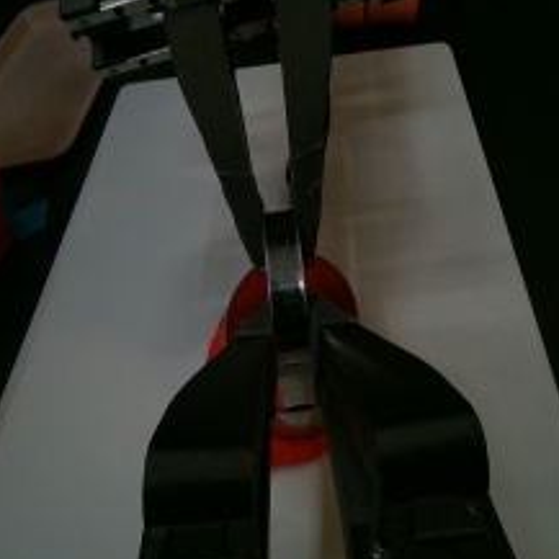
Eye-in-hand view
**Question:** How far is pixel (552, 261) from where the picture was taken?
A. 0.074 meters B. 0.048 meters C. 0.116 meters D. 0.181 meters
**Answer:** D

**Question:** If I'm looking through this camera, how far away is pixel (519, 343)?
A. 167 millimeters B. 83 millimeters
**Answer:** A

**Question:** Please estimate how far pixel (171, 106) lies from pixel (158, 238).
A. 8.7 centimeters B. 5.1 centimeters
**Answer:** A

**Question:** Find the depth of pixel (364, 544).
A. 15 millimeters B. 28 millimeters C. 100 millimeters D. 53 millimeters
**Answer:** C

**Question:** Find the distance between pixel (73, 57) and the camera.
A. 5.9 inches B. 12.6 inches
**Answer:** B

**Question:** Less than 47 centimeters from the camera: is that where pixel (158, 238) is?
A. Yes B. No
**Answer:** A

